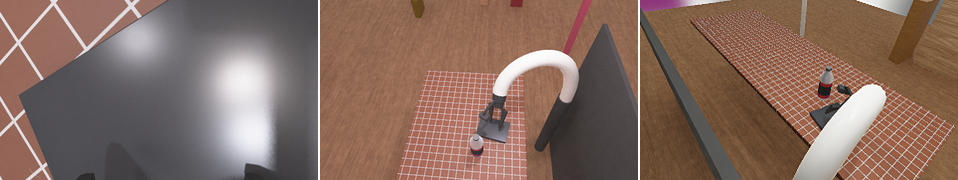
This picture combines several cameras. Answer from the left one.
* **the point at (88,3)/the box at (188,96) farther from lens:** point at (88,3)
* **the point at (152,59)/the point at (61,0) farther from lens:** point at (61,0)
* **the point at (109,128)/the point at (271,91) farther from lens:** point at (109,128)
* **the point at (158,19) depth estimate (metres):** 0.125
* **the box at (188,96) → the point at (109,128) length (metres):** 0.046
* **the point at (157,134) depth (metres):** 0.129
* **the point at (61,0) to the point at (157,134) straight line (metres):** 0.107
